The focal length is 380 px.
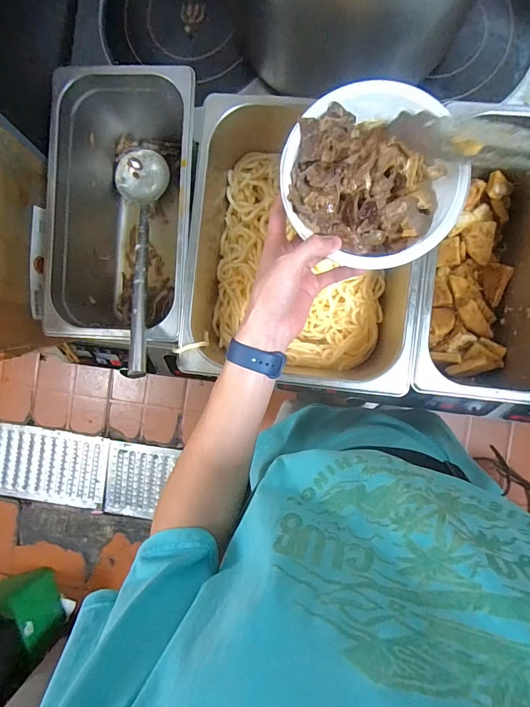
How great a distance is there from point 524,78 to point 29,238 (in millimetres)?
727

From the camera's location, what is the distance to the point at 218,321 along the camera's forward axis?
52.6cm

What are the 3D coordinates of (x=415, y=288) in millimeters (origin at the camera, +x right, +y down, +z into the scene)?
(166, -72, 425)

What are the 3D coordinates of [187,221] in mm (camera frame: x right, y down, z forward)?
(-90, -154, 448)

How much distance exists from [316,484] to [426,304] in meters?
0.23

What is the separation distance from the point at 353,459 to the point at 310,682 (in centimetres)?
18.1

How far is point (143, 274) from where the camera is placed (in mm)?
480

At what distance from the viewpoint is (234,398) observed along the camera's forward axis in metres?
0.37

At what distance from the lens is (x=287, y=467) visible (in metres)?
0.38

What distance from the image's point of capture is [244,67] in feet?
1.97

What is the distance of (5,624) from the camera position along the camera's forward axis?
1.16 meters

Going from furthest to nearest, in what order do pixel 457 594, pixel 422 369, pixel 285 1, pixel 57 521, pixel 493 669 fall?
pixel 57 521 > pixel 285 1 > pixel 422 369 > pixel 457 594 > pixel 493 669

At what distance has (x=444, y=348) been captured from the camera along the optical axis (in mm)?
520

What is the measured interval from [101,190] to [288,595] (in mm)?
562

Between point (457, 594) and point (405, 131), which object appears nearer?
point (457, 594)

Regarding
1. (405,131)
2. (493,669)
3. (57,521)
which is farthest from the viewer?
(57,521)

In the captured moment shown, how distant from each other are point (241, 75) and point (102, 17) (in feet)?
0.79

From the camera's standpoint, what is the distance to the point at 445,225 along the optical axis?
363 millimetres

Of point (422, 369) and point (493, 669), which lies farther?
point (422, 369)

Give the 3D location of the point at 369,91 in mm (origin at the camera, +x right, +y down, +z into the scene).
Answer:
(100, -250, 366)

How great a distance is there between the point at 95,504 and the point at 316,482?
1.49m

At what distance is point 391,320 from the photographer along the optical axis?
1.573ft
